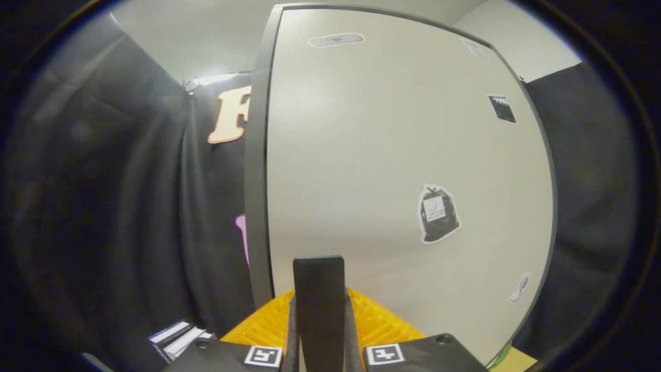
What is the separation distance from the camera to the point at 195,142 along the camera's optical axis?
77.9cm

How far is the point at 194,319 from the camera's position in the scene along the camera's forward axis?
57.1 cm

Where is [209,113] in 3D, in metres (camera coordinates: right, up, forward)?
(-0.538, 0.392, 0.814)

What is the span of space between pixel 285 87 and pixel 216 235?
0.711 metres

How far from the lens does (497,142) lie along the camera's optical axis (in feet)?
0.567

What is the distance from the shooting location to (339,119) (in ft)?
0.567

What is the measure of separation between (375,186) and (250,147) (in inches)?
4.31

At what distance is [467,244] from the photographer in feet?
0.523

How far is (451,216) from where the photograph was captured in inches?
6.40

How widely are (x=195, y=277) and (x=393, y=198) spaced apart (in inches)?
33.44

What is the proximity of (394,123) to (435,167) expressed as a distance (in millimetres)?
55

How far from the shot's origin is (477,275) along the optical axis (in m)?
0.155

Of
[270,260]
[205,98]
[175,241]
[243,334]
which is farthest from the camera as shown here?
[205,98]

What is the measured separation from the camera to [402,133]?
0.563 feet

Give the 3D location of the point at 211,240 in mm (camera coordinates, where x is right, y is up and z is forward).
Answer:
(-446, -224, 689)

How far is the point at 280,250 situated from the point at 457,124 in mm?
206

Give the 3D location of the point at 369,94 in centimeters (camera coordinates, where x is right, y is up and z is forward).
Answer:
(3.6, 9.6, 17.6)

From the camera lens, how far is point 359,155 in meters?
0.169

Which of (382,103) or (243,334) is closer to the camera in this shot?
(243,334)

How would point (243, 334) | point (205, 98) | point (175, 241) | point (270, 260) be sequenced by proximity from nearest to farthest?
point (243, 334) → point (270, 260) → point (175, 241) → point (205, 98)

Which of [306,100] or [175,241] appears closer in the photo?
[306,100]

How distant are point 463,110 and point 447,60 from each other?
87 mm

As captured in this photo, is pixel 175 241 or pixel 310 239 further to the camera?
pixel 175 241
